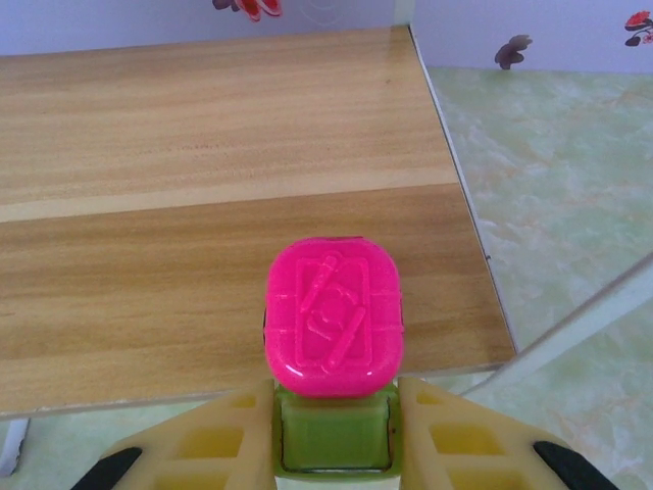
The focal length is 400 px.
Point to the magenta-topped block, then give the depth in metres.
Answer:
(334, 317), 0.071 metres

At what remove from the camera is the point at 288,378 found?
0.069 meters

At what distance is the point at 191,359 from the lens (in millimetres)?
137

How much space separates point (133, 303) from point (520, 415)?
261 mm

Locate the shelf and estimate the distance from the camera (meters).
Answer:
(205, 256), 0.157 meters

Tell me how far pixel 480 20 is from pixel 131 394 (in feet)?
1.511

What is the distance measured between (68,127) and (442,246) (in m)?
0.188

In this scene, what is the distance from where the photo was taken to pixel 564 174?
1.244ft

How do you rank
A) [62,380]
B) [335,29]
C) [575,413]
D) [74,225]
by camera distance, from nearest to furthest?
[62,380] → [74,225] → [575,413] → [335,29]

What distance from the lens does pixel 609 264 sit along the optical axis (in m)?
0.331

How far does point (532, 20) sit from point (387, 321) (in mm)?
464

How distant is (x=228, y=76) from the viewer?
21.2cm

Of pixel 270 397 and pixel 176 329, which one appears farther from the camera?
pixel 176 329

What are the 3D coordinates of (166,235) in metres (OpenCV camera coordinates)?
(-0.067, -0.004, 0.163)

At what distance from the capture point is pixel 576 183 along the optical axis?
374 millimetres

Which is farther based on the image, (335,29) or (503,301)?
(335,29)

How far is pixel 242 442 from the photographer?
6.7 cm

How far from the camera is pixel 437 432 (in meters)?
0.071

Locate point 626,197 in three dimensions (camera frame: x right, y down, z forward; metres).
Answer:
(0.276, -0.045, 0.364)
